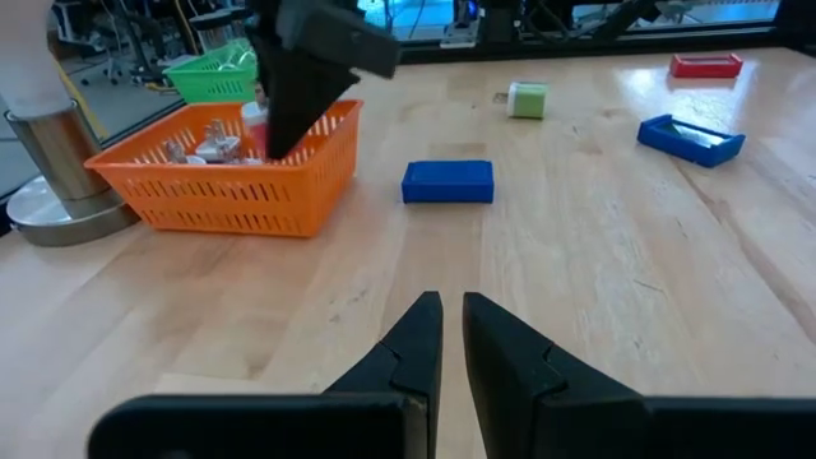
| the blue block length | 6.1 centimetres |
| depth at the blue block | 27.7 centimetres |
